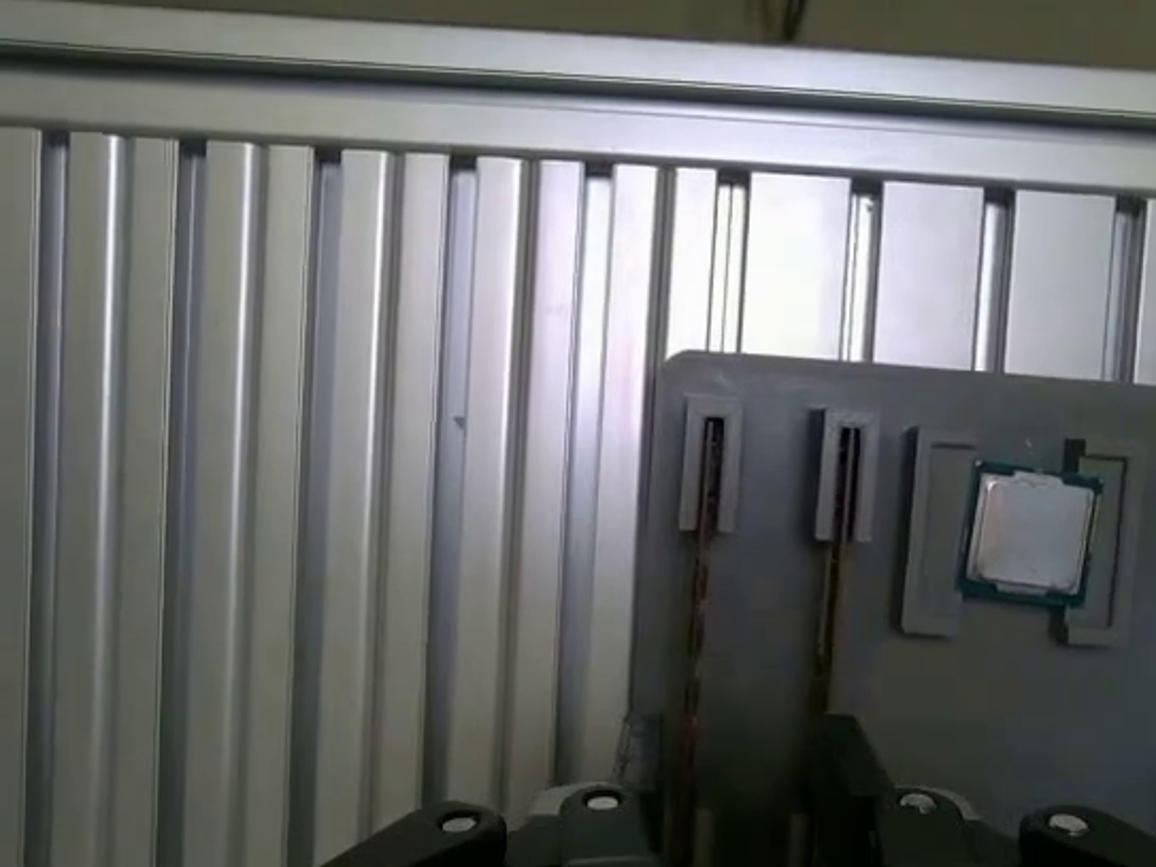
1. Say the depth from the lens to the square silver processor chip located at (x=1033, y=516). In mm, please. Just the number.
229
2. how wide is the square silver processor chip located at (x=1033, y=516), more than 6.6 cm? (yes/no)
no
